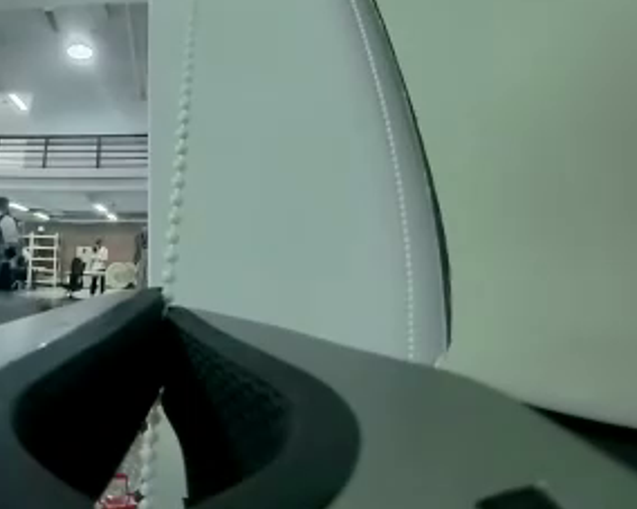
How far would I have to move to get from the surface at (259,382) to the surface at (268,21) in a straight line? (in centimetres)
30.4

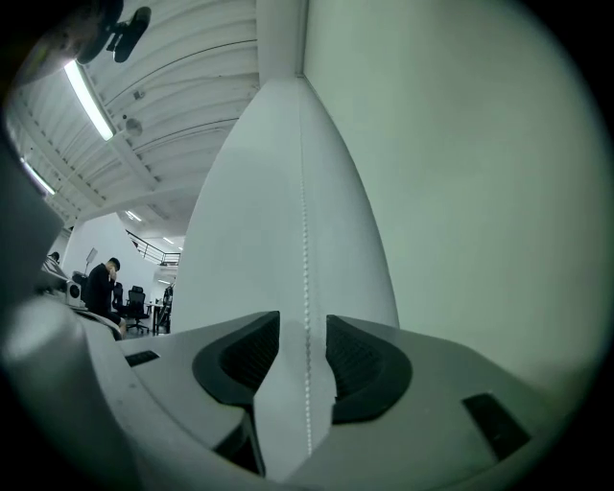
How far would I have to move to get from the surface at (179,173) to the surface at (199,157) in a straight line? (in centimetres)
41.0

